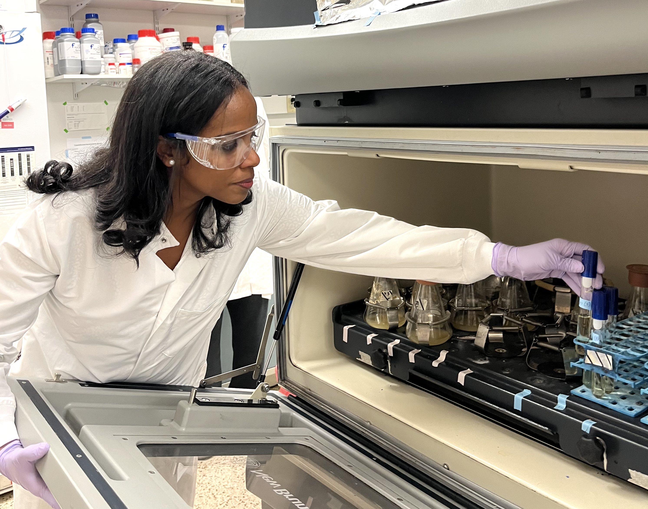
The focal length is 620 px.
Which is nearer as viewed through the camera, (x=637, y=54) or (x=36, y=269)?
(x=637, y=54)

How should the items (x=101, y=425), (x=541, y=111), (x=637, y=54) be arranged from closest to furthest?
(x=637, y=54), (x=541, y=111), (x=101, y=425)

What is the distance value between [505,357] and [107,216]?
0.77 metres

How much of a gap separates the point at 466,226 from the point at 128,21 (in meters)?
2.01

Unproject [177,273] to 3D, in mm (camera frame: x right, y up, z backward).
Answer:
(-287, -37, -1227)

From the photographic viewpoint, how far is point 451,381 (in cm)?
116

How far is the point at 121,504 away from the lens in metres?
0.76

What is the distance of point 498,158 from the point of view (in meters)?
0.92

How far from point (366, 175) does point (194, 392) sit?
67 centimetres

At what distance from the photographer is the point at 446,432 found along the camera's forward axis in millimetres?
1117

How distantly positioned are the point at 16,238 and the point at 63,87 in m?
1.93

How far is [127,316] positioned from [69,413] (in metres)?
0.20

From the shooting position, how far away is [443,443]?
108 cm

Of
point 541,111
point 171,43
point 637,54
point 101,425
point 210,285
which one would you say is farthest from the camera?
point 171,43

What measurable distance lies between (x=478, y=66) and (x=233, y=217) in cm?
64

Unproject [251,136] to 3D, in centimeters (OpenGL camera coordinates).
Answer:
(-14, 22, -117)

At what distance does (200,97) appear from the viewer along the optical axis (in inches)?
42.7

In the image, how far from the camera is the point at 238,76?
1.15 m

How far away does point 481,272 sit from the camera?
3.67 feet

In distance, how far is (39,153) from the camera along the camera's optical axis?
2.39m

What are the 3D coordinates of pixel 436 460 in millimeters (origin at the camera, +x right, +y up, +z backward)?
(197, -361, -1095)

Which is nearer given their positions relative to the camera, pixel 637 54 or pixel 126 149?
pixel 637 54

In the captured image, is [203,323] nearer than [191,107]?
No
